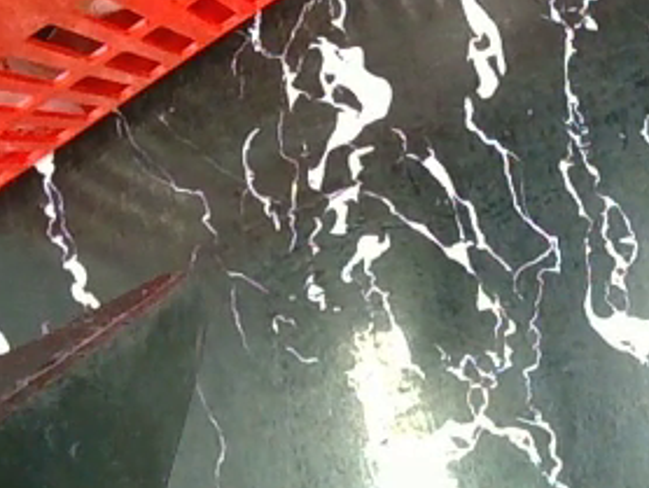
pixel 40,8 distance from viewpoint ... 9.8 in.
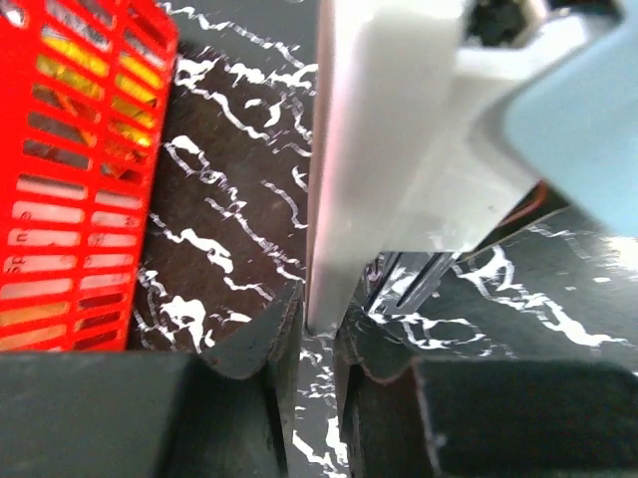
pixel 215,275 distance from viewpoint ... 11.3 in.
